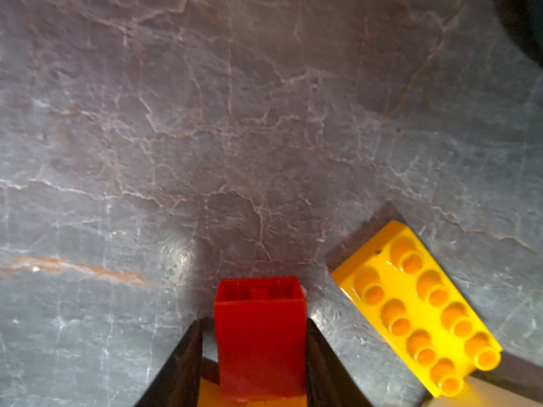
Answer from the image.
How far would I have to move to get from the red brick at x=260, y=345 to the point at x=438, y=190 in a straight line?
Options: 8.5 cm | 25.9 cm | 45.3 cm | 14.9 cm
8.5 cm
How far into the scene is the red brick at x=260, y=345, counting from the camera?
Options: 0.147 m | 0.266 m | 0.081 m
0.081 m
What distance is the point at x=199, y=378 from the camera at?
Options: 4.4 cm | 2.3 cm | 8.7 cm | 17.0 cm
8.7 cm
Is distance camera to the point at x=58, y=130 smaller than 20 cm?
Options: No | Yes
Yes
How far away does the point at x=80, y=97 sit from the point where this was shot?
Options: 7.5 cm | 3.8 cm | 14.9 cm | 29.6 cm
7.5 cm
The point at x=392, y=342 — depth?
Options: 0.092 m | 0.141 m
0.092 m
